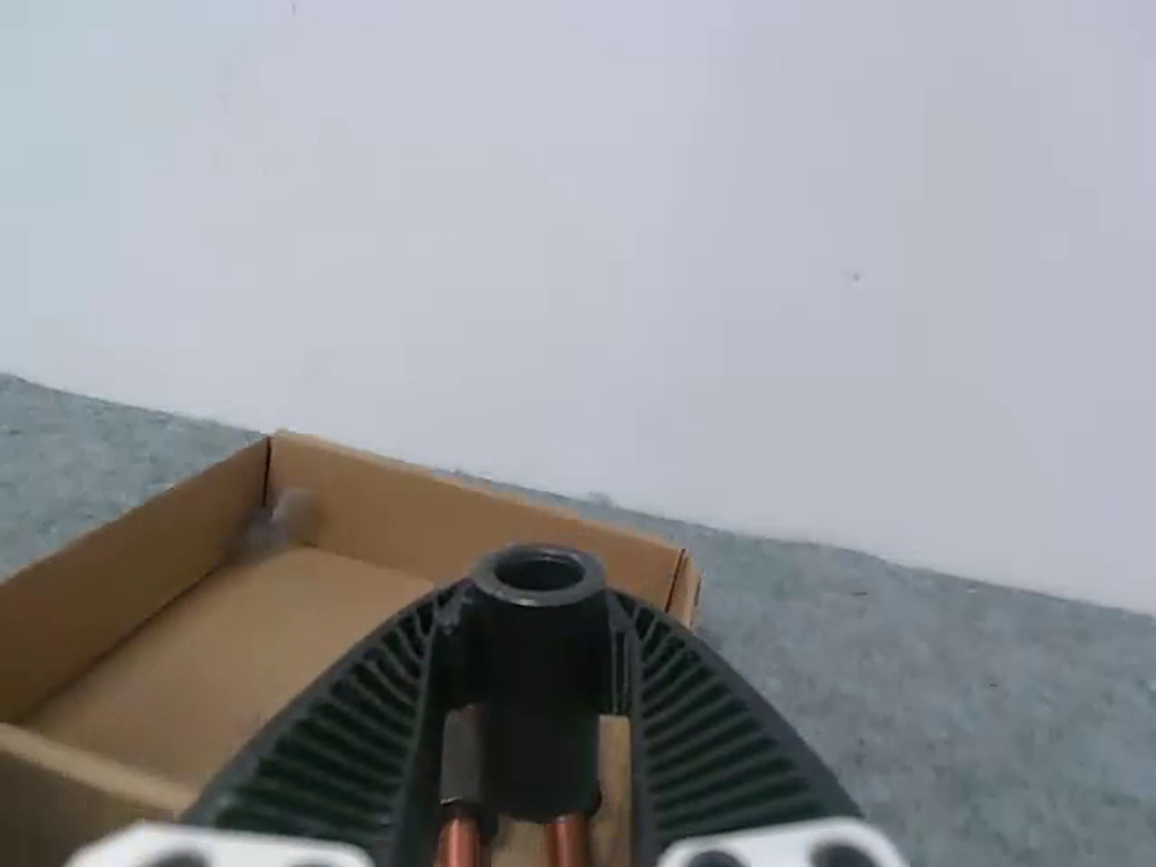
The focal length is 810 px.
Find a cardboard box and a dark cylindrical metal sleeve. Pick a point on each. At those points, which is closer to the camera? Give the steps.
Cardboard box: pixel (154, 640), depth ≈ 23.6 cm
Dark cylindrical metal sleeve: pixel (555, 672), depth ≈ 11.7 cm
Compare the depths: 11.7 < 23.6
Closer to the camera: dark cylindrical metal sleeve
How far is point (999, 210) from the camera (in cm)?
32.5
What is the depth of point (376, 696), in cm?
9.6
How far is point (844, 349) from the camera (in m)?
0.352
